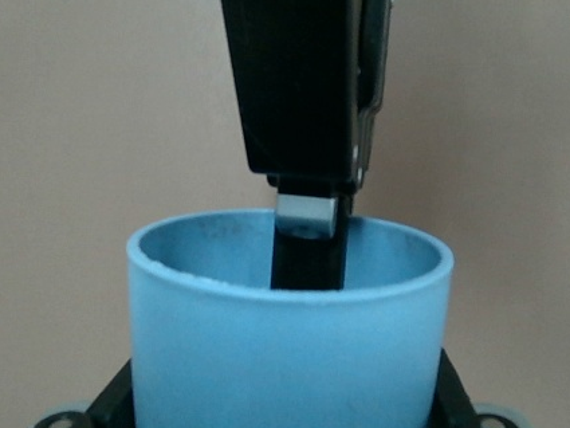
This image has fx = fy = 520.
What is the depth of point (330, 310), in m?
0.095
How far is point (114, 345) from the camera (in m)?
0.458
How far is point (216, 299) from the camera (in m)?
0.094
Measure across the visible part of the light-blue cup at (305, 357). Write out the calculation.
Real size ≈ 6.7 cm
Edge pixels: (133, 357), (439, 357)
Apparent size = 439 - 133 = 306 px
